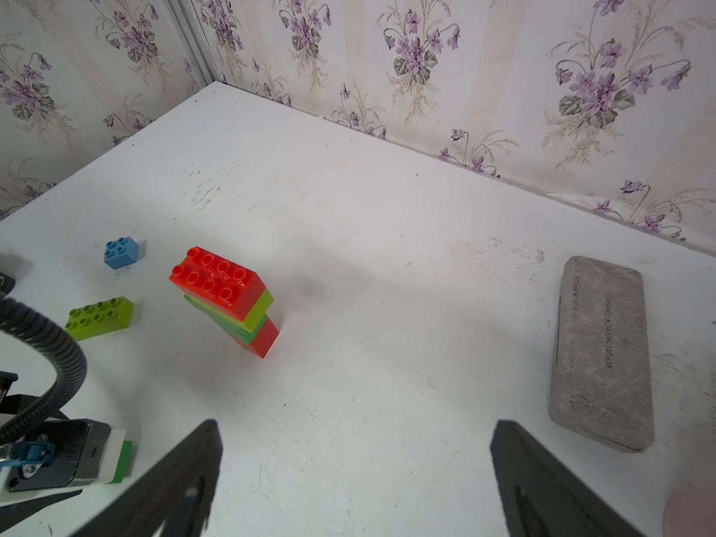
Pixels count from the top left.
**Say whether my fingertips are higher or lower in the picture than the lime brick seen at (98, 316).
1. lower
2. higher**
1.

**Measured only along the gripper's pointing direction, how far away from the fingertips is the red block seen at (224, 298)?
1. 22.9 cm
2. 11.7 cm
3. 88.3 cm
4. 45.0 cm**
2.

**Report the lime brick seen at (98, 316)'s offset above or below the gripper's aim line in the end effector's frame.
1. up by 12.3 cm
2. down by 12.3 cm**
2.

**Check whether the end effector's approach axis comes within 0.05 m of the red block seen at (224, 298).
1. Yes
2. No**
2.

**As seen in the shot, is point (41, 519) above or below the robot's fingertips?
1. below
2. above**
1.

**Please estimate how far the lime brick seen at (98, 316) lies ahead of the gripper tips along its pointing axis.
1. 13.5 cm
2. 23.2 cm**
2.

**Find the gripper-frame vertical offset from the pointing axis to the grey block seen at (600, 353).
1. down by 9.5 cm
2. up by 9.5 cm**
1.

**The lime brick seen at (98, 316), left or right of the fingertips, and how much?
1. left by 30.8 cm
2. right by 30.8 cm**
1.

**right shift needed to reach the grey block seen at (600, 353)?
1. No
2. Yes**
2.

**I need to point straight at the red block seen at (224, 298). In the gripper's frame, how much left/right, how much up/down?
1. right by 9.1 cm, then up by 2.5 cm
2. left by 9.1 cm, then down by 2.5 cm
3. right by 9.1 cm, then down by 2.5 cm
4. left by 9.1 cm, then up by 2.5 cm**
2.

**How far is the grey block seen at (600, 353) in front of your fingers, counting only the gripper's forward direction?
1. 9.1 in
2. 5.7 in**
2.

